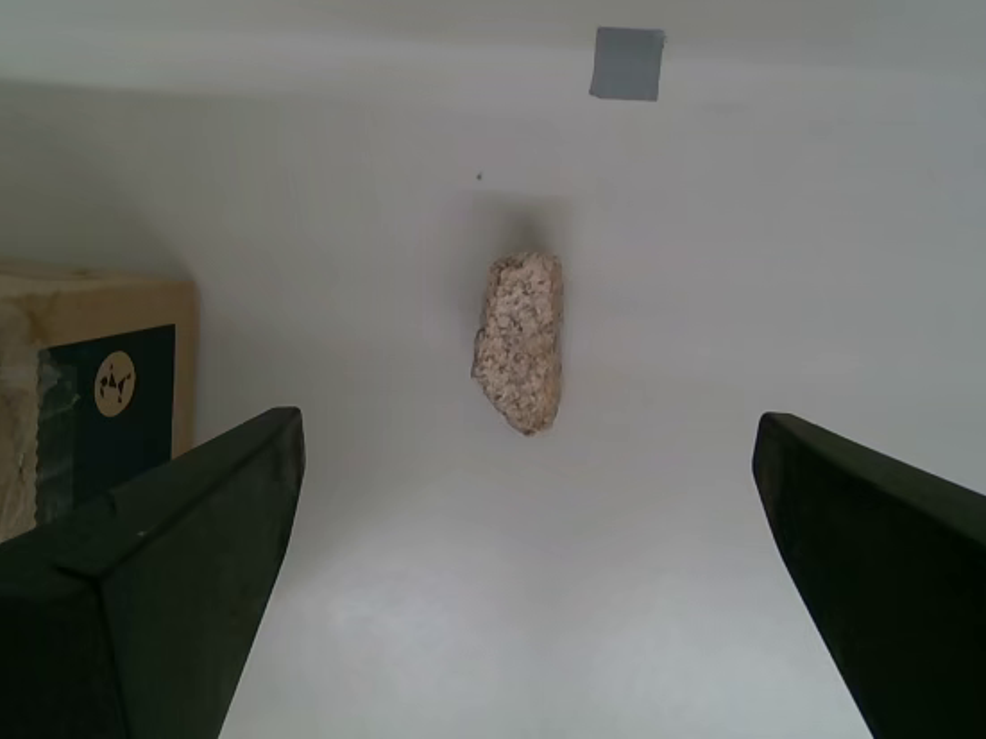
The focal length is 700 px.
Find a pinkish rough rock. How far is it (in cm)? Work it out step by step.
Location: (519, 337)
Endpoints: (516, 428), (519, 254)
Apparent size = √((519 - 516)² + (428 - 254)²) = 174 px
Real size ≈ 6.2 cm
Distance from the camera = focal length × real size / apparent size = 700 × 6.2 / 174 = 24.9 cm
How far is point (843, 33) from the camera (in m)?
0.249
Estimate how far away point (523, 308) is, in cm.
23.5
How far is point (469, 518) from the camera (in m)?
0.279
